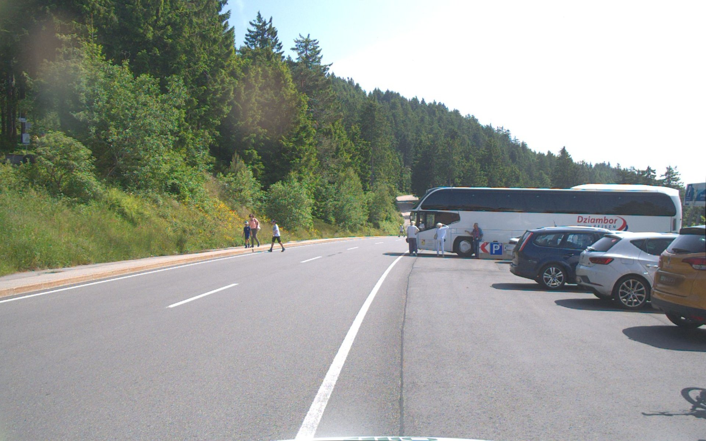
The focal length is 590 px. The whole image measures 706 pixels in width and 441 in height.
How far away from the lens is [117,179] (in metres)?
29.4

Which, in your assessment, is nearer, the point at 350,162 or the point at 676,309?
the point at 676,309

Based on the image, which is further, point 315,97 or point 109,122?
point 315,97

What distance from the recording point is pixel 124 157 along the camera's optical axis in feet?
96.5

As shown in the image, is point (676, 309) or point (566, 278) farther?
point (566, 278)

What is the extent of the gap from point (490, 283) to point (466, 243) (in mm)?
14531

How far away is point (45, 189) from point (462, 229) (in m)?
18.8

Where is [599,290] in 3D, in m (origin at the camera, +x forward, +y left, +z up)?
(11.65, -4.73, -1.37)

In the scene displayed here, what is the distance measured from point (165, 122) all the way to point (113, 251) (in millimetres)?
10475

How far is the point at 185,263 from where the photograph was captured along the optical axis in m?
20.7

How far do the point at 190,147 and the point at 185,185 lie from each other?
332 centimetres

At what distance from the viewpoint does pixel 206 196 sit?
37.2 metres

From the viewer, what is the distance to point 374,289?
13.6 m

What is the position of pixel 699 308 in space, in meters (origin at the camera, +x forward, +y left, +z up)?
(8.11, -4.65, -1.19)

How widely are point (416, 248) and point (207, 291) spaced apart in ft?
59.0

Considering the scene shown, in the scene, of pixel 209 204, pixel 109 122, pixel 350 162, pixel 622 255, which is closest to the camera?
pixel 622 255

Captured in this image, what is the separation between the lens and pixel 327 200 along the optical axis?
2628 inches

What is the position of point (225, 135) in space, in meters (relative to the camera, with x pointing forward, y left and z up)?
(59.97, 13.46, 7.85)

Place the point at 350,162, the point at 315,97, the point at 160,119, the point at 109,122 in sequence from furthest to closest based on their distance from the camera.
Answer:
the point at 350,162, the point at 315,97, the point at 160,119, the point at 109,122

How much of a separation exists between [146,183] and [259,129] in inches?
972

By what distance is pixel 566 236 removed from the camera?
48.9 feet

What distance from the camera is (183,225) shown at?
2983 cm

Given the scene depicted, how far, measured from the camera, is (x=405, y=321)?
368 inches
